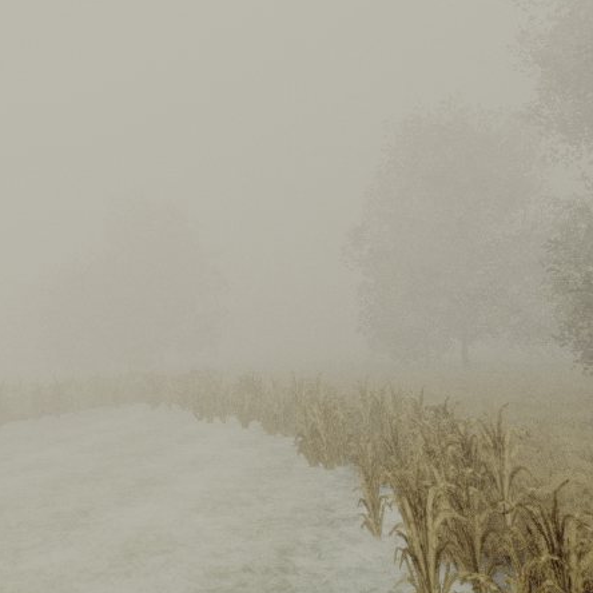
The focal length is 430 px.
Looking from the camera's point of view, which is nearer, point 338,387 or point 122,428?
point 122,428

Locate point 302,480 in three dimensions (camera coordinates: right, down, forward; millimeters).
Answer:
(80, 4630, 10998)

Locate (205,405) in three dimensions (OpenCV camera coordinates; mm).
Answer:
(-3943, 4583, 17814)

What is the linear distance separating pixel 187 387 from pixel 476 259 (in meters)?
21.7

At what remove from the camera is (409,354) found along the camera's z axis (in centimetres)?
3403

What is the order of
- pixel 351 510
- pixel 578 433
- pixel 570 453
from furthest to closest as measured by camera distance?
pixel 578 433 > pixel 570 453 > pixel 351 510

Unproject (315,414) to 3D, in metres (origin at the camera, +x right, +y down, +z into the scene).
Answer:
(0.43, 3.06, 11.29)

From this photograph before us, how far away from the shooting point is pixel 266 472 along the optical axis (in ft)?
38.8

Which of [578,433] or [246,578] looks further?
[578,433]

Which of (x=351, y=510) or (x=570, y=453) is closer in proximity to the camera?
(x=351, y=510)

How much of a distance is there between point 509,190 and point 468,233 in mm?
5070

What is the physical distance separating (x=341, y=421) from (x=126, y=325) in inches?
1332

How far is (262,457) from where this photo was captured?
13.2 m

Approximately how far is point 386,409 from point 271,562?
619 cm

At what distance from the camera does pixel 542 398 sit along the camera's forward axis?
1863 centimetres

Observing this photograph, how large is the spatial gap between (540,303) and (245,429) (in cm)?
2621

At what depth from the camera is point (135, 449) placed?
49.6 feet

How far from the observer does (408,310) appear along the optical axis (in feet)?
113

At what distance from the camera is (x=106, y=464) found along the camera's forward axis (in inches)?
532

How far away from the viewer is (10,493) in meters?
11.1

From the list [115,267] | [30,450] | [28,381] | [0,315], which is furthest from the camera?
[0,315]
